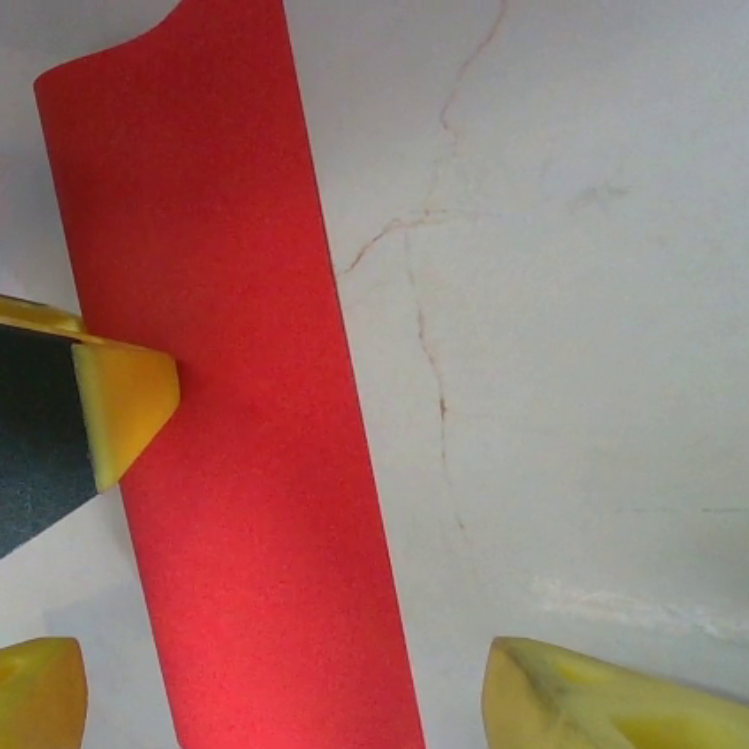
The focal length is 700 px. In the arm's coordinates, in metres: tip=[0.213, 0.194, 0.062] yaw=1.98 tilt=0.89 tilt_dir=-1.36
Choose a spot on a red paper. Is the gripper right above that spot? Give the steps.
Red paper: pixel (182, 168)
Spot straight below the gripper: (509, 552)
Error right in the image ~ -0.103 m
Error up in the image ~ 0.069 m
Image right, in the arm's axes = (cos(yaw), sin(yaw)) = (cos(1.98), sin(1.98)) = (-0.398, 0.917)
Image up, in the arm's axes = (-sin(yaw), cos(yaw)) = (-0.917, -0.398)
Move = error right * image right + error up * image up = -0.103 * (-0.398, 0.917) + 0.069 * (-0.917, -0.398) = (-0.022, -0.122) m
New position = tip + move = (0.213, 0.194) + (-0.022, -0.122) = (0.191, 0.072) m
Distance to move = sqrt((-0.022)**2 + (-0.122)**2) = 0.124 m
Lined up (within 0.02 m)? 0.124 >= 0.02, so no
